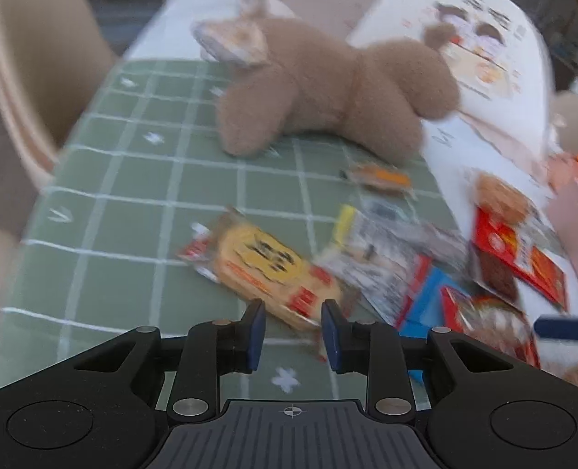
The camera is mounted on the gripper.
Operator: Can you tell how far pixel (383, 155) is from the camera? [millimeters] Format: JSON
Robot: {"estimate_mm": 314}
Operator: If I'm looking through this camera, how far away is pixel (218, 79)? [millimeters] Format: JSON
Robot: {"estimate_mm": 344}
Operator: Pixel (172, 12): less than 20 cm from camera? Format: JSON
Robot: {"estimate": false}
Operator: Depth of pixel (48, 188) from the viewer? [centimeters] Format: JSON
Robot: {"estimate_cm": 20.6}
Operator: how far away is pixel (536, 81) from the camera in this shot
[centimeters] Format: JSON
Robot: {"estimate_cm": 40.0}
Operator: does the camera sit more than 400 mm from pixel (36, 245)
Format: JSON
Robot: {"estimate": false}
